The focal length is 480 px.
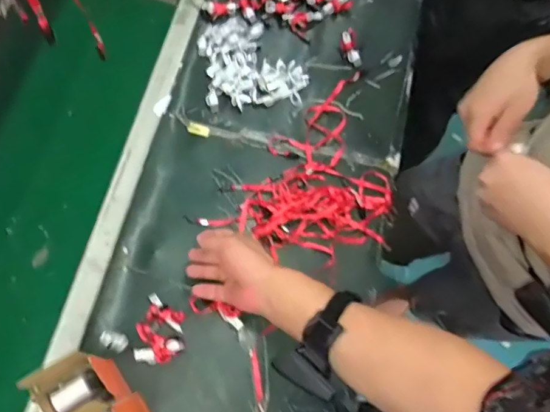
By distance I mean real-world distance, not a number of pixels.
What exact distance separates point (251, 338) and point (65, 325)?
10.75 inches

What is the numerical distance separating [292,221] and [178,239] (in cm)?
18.2

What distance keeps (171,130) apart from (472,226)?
0.50 metres

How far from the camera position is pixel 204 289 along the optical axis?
2.109ft

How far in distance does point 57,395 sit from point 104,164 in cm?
39.4

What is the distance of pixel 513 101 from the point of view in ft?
1.90

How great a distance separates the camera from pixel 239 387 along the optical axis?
0.69 metres

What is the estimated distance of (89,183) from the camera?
0.76 meters

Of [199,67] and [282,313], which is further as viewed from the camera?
[199,67]

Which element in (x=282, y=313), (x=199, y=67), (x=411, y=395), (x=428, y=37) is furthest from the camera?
(x=428, y=37)

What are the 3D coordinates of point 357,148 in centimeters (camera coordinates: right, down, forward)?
(13.8, -9.7, 82.5)

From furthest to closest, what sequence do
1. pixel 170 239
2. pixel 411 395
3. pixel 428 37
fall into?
1. pixel 428 37
2. pixel 170 239
3. pixel 411 395

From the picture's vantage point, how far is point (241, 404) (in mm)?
680

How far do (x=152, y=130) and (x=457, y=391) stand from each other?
580mm

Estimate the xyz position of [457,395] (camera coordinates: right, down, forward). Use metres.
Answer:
(0.152, 0.160, 0.425)

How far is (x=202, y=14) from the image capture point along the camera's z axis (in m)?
0.87

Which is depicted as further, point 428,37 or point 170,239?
point 428,37

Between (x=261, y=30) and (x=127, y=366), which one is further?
(x=261, y=30)

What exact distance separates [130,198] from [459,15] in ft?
2.15

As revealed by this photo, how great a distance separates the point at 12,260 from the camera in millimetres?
703

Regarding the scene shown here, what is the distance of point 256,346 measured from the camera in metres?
0.70

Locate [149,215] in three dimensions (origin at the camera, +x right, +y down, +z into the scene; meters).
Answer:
(-0.199, 0.014, 0.737)

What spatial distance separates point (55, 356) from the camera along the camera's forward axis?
65.1cm
